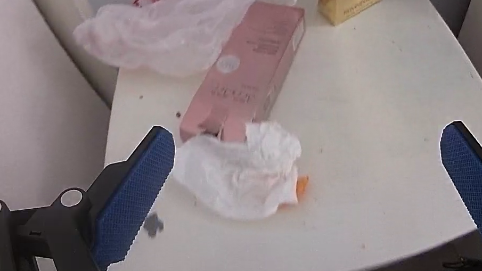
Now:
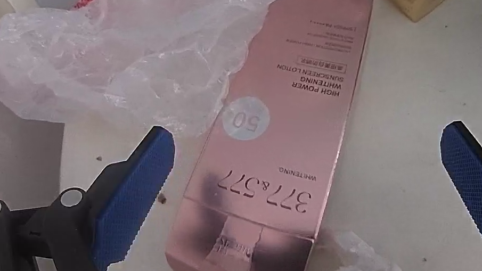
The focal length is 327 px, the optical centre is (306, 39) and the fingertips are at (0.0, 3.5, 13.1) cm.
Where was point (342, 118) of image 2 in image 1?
[276, 66]
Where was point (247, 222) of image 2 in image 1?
[223, 108]
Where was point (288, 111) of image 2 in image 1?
[249, 61]
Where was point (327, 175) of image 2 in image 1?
[265, 89]
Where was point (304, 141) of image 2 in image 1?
[255, 73]
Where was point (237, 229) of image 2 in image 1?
[217, 111]
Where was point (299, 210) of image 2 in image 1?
[248, 103]
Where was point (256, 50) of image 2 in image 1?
[236, 32]
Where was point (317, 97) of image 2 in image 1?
[265, 55]
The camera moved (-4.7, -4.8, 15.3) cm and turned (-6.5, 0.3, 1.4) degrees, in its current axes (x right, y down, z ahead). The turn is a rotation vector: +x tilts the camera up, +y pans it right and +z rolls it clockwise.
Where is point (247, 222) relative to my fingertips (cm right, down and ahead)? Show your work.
Match in image 1: (223, 108)
Lens distortion: too large to triangulate
Estimated depth ~ 12.2 cm
Right of the camera ~ -2.5 cm
Down from the camera ~ 7.8 cm
Offset = (right, down, depth) - fingertips = (-2.5, 7.8, 12.2) - (0.0, 3.5, 13.1) = (-2.5, 4.3, -0.9) cm
If I closed now, would that point be between the fingertips? no
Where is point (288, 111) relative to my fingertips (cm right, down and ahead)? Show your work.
Match in image 1: (249, 61)
Lens distortion: small
Without the rotation = (249, 61) rotated by (6.5, -0.3, -1.4) degrees = (247, 25)
Parallax in y = 25 - 111 = -86 px
Pixels from centre = 25 - 39 = -14 px
Depth = (focal length * move down - pixels from centre * move ahead) / parallax = (327 * (-4.8) - (-14) * 15.3) / (-86) = (-1569.6 - (-214.2)) / (-86) = -1355.4 / (-86) = 15.8 cm
Right of the camera = (x - centre x) * depth / focal length = (288 - 306) * 15.8 / 327 = -0.9 cm
Down from the camera = (y - centre y) * depth / focal length = (111 - 39) * 15.8 / 327 = 3.5 cm
Offset = (right, down, depth) - fingertips = (-0.9, 3.5, 15.8) - (0.0, 3.5, 13.1) = (-0.9, 0.0, 2.7) cm
If I closed now, would that point be between the fingertips? no
